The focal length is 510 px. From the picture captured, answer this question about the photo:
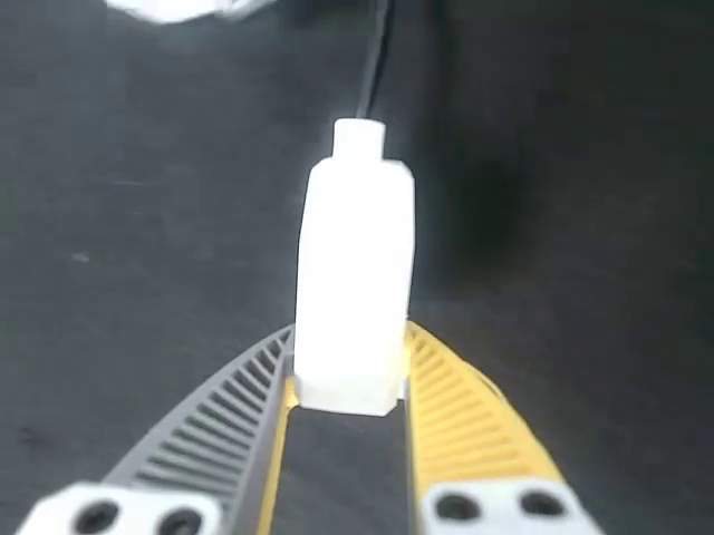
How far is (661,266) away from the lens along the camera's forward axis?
12.5 cm

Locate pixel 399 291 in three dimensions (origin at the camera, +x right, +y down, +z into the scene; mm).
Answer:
(11, 6, 102)

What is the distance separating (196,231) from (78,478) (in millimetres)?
105

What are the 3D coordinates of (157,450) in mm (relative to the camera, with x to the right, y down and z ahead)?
(-31, 31, 84)

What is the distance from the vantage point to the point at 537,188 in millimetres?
124

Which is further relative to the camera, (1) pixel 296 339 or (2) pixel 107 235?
(2) pixel 107 235

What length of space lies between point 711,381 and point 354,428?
97mm

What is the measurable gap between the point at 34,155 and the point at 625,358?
0.557 ft

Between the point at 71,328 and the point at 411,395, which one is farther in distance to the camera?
the point at 71,328

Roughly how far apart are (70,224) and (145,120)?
40mm

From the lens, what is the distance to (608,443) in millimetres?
142

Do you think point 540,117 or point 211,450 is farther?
point 540,117

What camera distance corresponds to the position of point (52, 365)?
0.538ft

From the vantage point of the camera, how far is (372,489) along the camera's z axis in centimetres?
15.9

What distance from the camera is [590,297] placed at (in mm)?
130

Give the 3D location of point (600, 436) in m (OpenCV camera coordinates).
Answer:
(0.071, 0.049, 0.141)

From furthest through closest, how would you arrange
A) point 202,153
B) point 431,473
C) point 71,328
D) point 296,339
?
point 71,328
point 202,153
point 296,339
point 431,473

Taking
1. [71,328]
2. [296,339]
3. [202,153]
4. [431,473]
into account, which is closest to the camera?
[431,473]

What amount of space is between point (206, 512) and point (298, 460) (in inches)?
3.75

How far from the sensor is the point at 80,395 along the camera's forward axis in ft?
0.544

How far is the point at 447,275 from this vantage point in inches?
5.27

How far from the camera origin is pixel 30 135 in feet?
0.463
